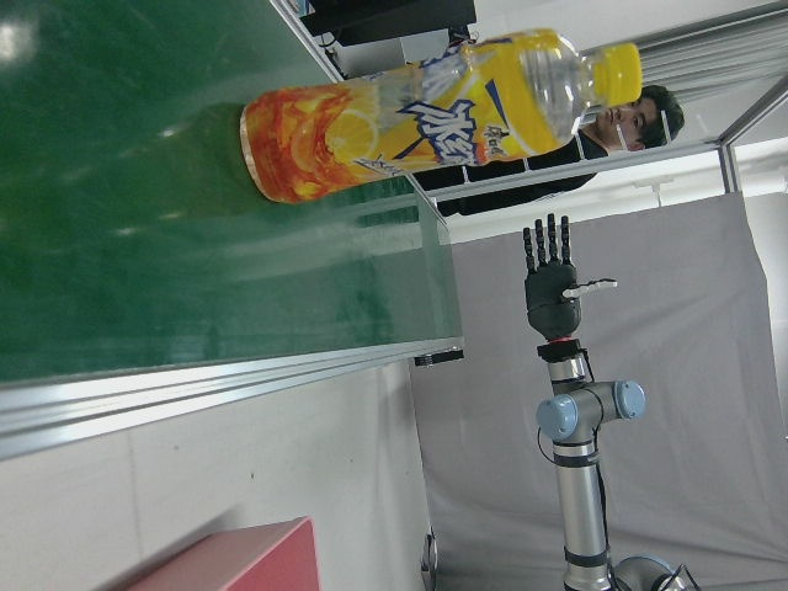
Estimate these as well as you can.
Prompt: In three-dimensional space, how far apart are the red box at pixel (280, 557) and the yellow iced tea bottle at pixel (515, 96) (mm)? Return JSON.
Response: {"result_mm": 446}

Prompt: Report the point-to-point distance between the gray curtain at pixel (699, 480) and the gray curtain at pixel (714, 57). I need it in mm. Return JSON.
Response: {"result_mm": 1845}

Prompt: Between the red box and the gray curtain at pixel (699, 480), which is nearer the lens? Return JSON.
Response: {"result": "red box"}

